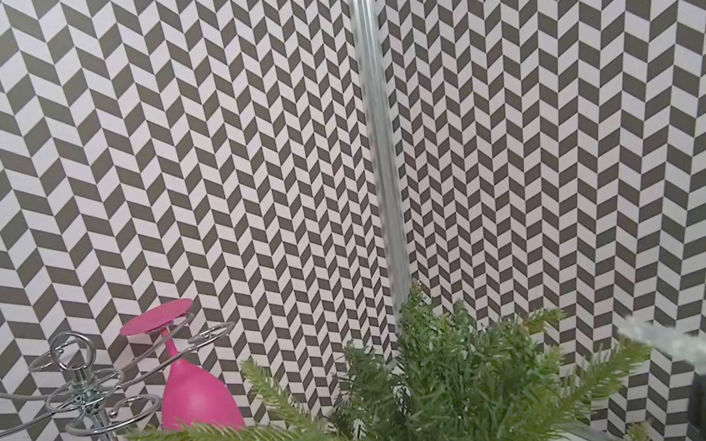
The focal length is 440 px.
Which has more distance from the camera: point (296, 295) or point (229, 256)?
point (296, 295)
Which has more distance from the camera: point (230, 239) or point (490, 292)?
point (490, 292)
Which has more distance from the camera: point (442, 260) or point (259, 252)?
point (442, 260)
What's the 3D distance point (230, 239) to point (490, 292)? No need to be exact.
431 millimeters
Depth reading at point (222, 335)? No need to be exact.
635 millimeters
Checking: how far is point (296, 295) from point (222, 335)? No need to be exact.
141 millimeters
